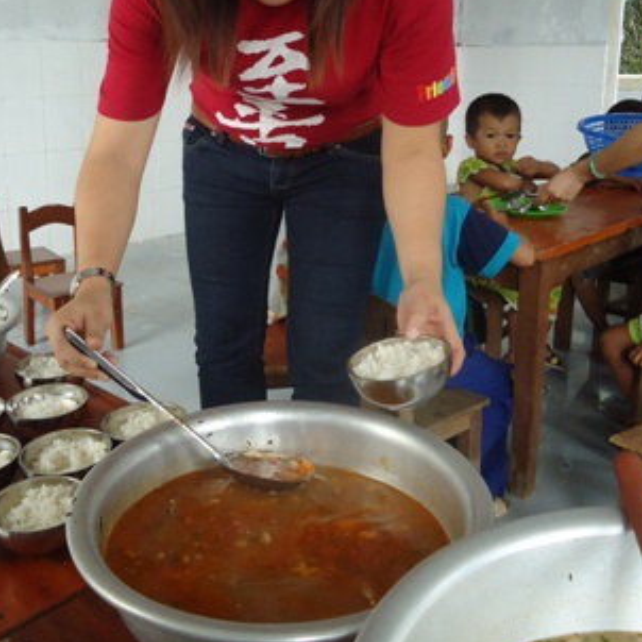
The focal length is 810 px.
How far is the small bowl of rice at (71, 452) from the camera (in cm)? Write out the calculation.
Edge pixels: (23, 449), (110, 451)
Physical size ~ 11.1 cm
Size in the image = sqrt((110 - 23)**2 + (451 - 449)**2) = 87 px
Distance from the camera = focal length * physical size / size in the image = 810 * 11.1 / 87 = 103.3 cm
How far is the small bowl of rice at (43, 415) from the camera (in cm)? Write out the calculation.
Edge pixels: (9, 420), (88, 394)
Physical size ~ 11.8 cm
Size in the image = sqrt((88 - 9)**2 + (420 - 394)**2) = 83 px
Distance from the camera = focal length * physical size / size in the image = 810 * 11.8 / 83 = 115.2 cm
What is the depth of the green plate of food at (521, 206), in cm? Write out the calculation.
Edge pixels: (486, 201), (565, 211)
Physical size ~ 24.7 cm
Size in the image = sqrt((565 - 486)**2 + (211 - 201)**2) = 80 px
Distance from the camera = focal length * physical size / size in the image = 810 * 24.7 / 80 = 250.1 cm
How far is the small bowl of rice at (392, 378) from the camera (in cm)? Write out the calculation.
Edge pixels: (348, 372), (449, 372)
Physical size ~ 13.2 cm
Size in the image = 449 - 348 = 101 px
Distance from the camera = focal length * physical size / size in the image = 810 * 13.2 / 101 = 105.9 cm
